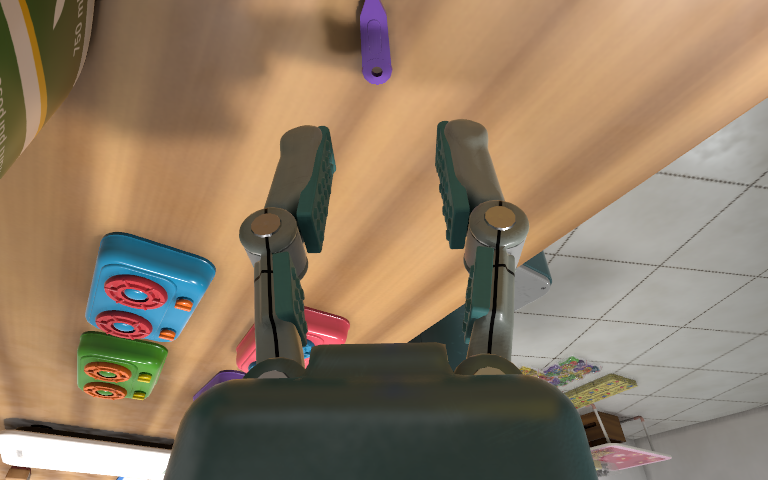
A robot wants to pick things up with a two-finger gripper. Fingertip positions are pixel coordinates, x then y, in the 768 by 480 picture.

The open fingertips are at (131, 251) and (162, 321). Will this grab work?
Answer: No

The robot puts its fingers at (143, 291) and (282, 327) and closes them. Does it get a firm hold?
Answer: No

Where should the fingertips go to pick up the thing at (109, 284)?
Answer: [[74, 269], [212, 308]]

